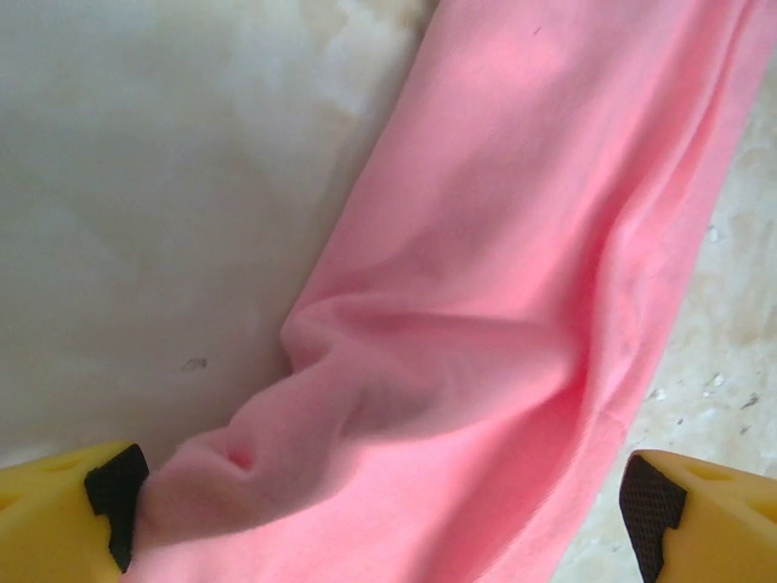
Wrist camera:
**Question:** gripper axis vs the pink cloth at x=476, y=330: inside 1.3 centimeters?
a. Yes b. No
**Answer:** b. No

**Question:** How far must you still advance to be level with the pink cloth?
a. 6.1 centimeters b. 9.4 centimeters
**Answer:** a. 6.1 centimeters

